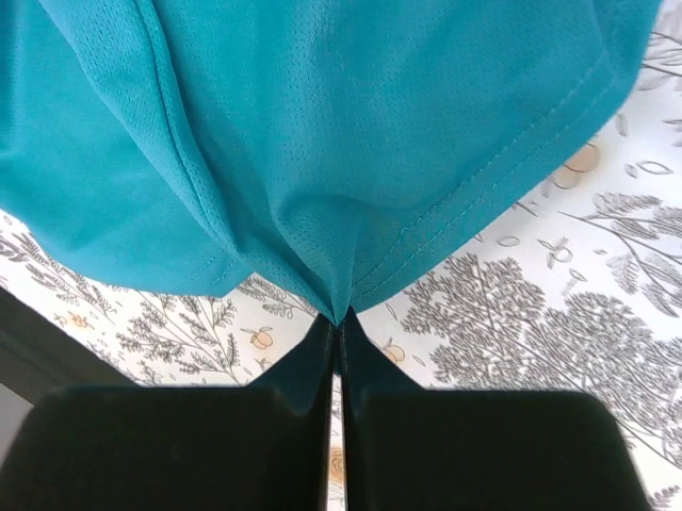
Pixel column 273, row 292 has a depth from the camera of 20.5 centimetres.
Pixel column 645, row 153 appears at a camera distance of 13.0 centimetres.
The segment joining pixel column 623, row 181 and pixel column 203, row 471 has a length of 15.3 centimetres.
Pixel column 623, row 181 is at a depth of 13.6 centimetres.
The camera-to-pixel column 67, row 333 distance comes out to 27.5 centimetres.
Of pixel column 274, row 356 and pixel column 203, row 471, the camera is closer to pixel column 203, row 471.
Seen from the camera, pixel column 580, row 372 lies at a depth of 17.8 centimetres.
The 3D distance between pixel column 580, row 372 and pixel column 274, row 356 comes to 14.8 centimetres.
